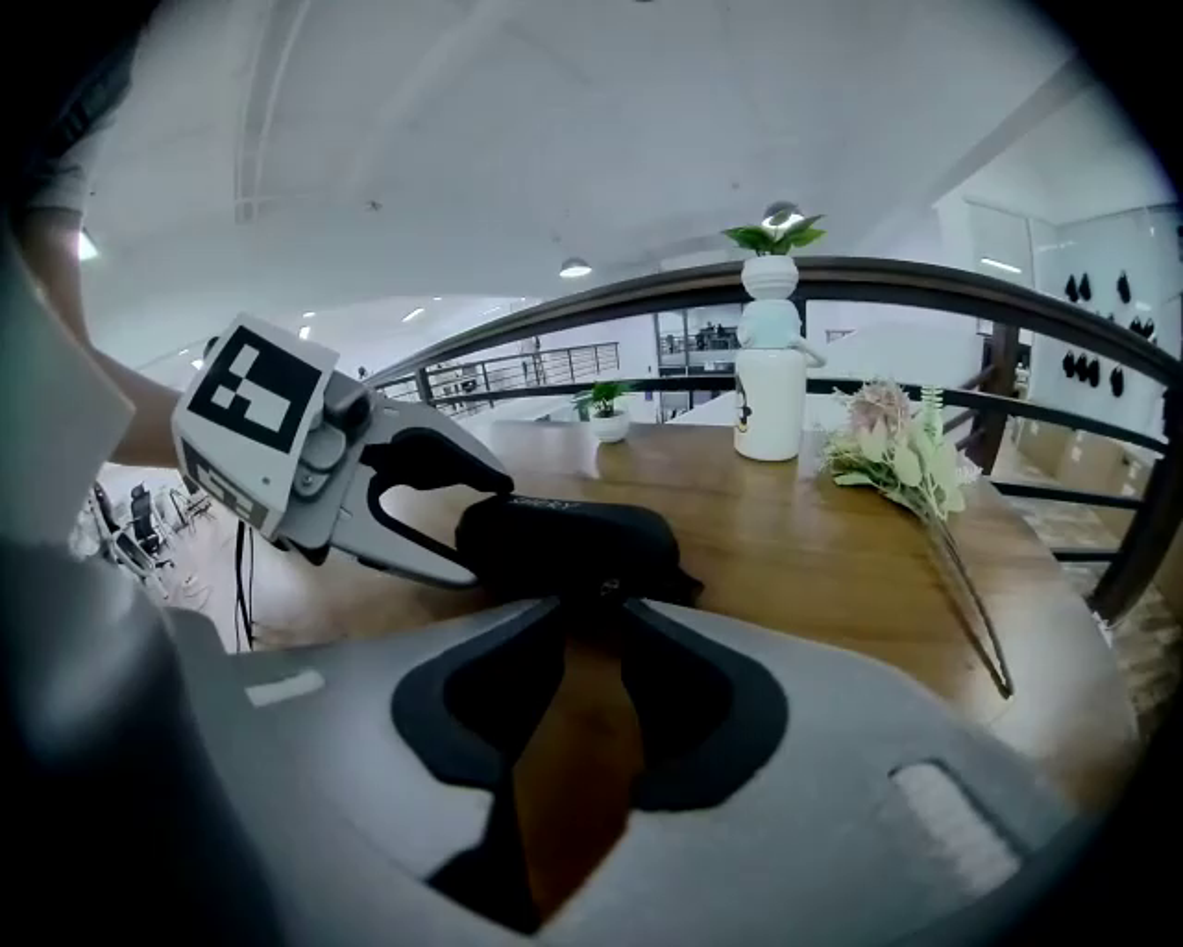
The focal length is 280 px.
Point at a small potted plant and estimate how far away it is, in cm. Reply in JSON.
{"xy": [610, 422], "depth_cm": 41.7}
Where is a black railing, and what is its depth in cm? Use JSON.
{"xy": [827, 278], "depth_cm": 32.8}
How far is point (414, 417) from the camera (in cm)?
17.3
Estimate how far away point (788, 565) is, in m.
0.165
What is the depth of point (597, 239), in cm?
377.1
